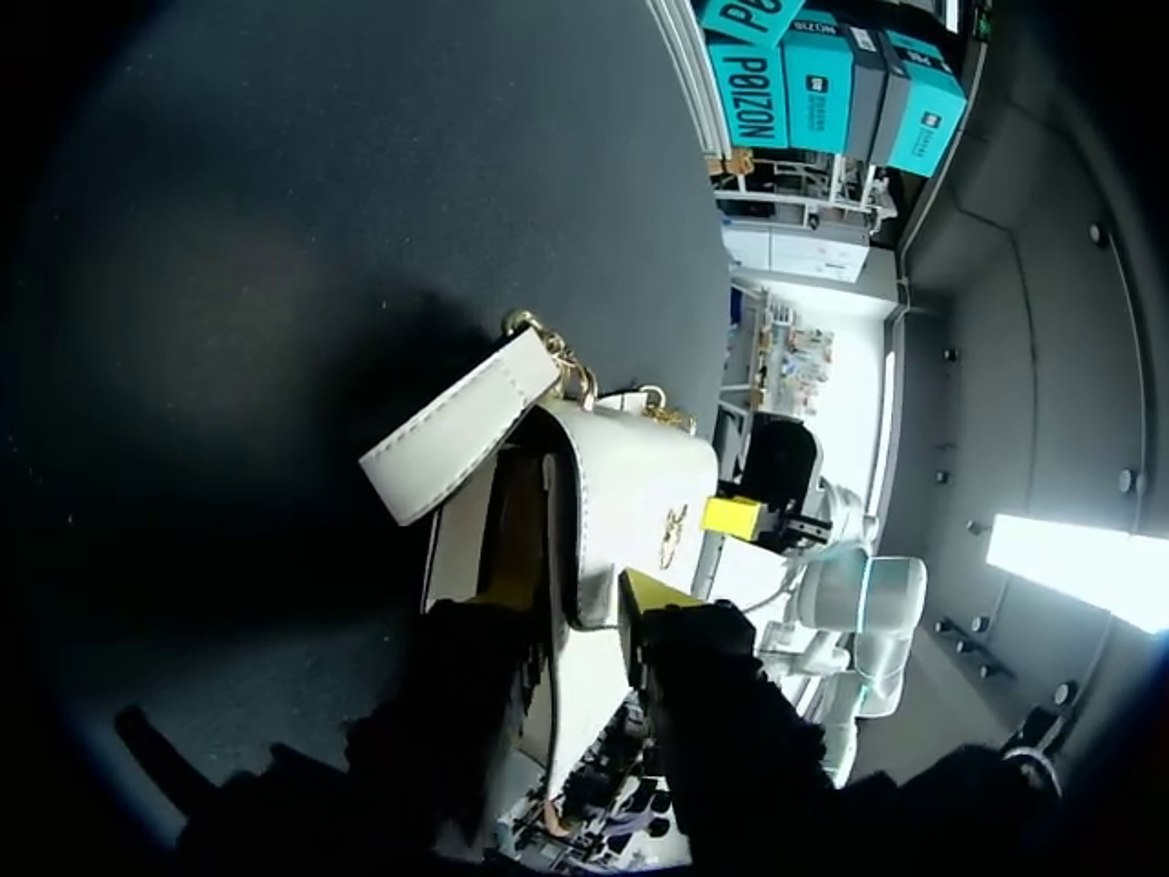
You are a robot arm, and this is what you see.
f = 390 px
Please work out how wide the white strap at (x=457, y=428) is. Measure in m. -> Roughly 0.017 m.
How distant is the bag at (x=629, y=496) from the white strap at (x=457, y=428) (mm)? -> Roughly 68 mm.
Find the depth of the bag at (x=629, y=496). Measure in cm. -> Roughly 13.0 cm.
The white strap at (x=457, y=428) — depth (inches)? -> Roughly 3.3 in.
